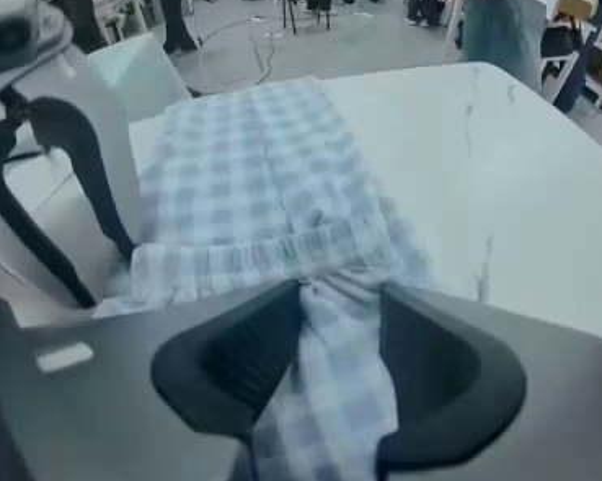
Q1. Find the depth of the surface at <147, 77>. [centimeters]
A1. about 68.3 cm

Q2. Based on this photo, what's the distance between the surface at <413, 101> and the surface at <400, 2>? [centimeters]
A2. about 483.5 cm

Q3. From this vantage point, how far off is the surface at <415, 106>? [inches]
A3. about 7.7 in

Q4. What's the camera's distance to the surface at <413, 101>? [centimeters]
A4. about 19.9 cm

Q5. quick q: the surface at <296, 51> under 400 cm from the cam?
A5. yes

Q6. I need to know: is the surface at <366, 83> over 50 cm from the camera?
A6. no

